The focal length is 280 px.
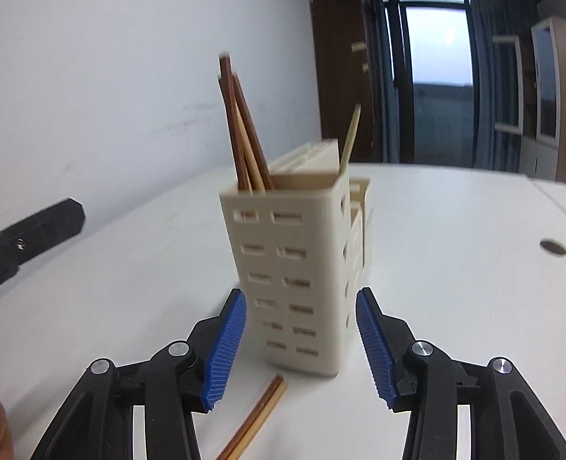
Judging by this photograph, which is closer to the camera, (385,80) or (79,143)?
(79,143)

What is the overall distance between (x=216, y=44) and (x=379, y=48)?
6.547 ft

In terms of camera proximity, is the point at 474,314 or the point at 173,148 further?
the point at 173,148

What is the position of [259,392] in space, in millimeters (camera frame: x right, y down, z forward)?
(-21, 128, 193)

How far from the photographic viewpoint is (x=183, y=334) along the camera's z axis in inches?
10.48

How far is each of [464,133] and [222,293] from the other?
2.974 metres

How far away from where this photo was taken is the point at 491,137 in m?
2.014

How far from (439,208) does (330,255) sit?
0.411 m

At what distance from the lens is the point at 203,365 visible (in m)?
0.072

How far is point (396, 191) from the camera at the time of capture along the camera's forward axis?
0.556 metres

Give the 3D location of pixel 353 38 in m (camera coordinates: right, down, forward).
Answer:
(0.491, -1.429, 1.653)

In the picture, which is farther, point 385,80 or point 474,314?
point 385,80

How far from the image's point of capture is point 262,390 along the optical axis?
194 mm

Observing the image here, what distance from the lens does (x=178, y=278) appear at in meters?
0.372

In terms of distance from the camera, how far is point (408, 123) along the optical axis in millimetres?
2557

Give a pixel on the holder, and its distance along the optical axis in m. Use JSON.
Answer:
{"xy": [297, 278], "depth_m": 0.159}

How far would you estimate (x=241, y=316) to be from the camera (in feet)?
0.356

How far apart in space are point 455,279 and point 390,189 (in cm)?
33.0
